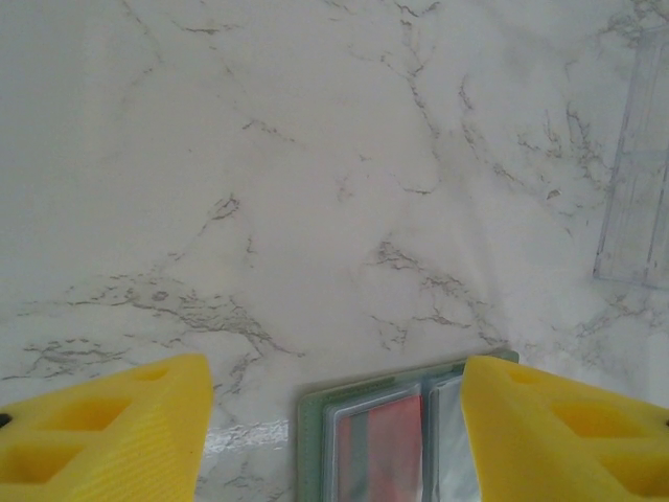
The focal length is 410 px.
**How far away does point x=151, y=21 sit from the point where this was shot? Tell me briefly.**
Seen from the camera, point x=151, y=21 lies at a depth of 0.153 metres.

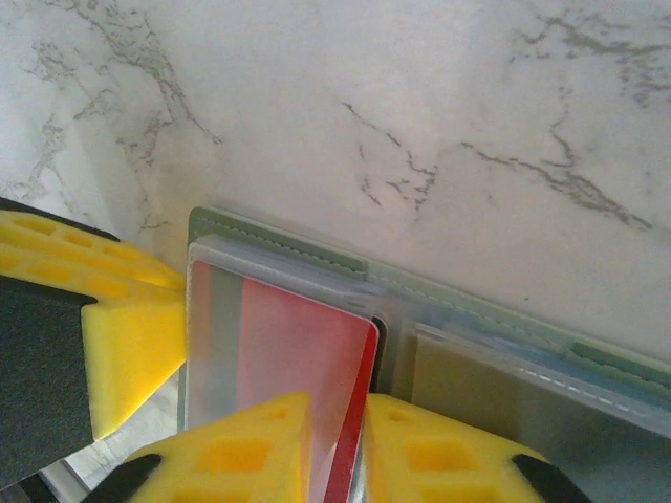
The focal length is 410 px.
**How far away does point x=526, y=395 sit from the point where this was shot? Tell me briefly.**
Seen from the camera, point x=526, y=395 lies at a depth of 0.071 metres.

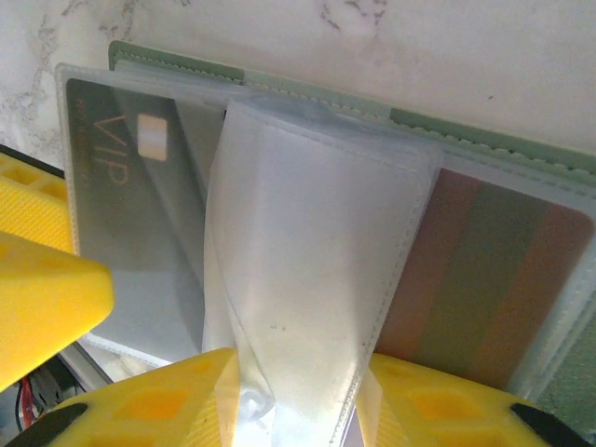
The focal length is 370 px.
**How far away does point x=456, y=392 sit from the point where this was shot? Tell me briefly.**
Seen from the camera, point x=456, y=392 lies at a depth of 0.069 metres.

